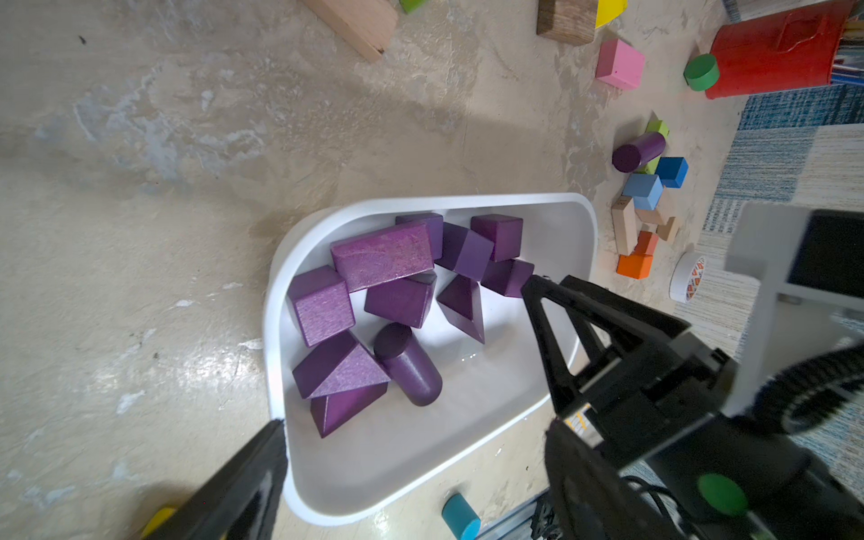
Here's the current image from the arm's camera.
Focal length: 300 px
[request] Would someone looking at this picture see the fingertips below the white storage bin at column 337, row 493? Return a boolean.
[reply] False.
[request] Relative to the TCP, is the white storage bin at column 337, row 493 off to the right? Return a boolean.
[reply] False
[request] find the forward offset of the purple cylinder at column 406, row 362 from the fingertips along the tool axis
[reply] Approx. 9.0 cm.
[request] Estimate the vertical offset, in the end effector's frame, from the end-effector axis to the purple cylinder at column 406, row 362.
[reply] 6.0 cm down.
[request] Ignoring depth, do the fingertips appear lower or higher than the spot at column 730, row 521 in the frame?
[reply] Higher.
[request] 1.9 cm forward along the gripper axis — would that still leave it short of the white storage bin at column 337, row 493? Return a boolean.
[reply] True
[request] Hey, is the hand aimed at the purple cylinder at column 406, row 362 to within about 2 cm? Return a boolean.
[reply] False
